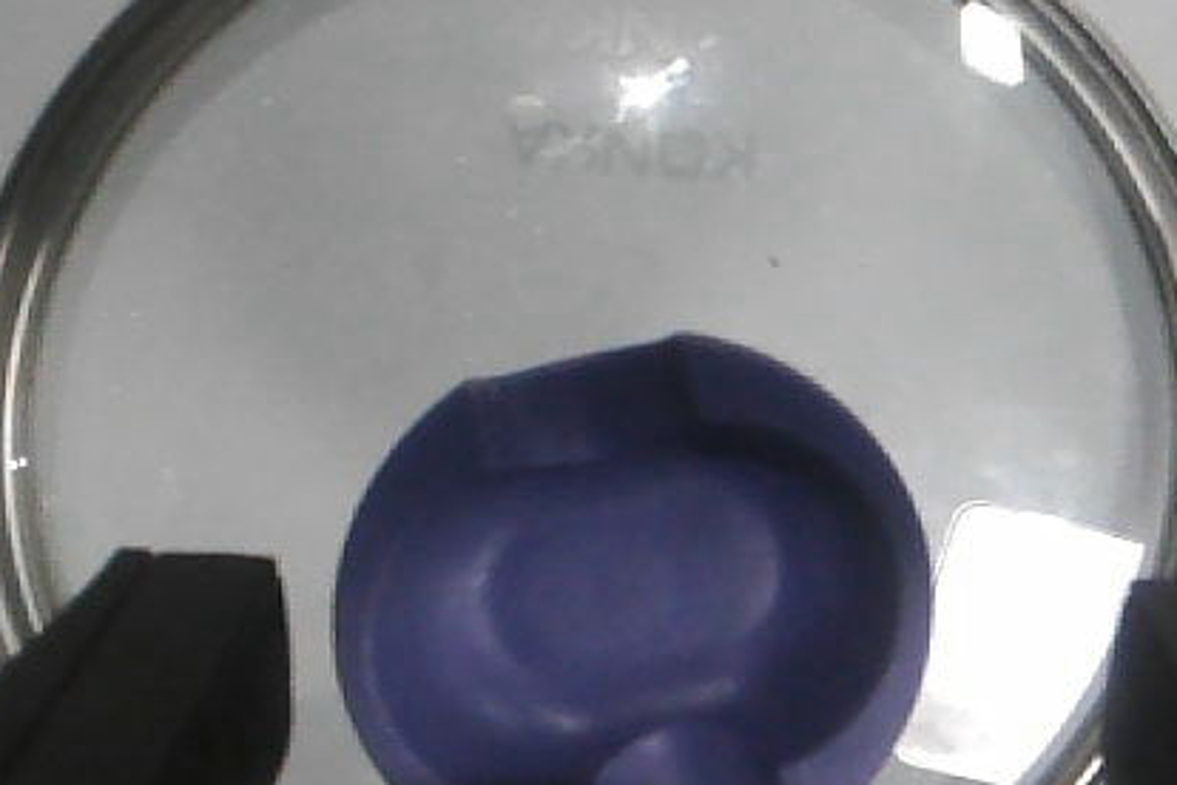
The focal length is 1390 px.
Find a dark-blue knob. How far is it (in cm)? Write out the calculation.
Pixel: (629, 607)
Opposite edges: (339, 683), (928, 555)
Span in pixels = √((928 - 339)² + (683 - 555)²) = 603 px
Actual span ≈ 6.2 cm
Depth = focal length × actual span / span in pixels = 1390 × 6.2 / 603 = 14.3 cm
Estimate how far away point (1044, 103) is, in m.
0.20
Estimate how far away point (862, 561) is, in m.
0.15
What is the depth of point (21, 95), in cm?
18.6
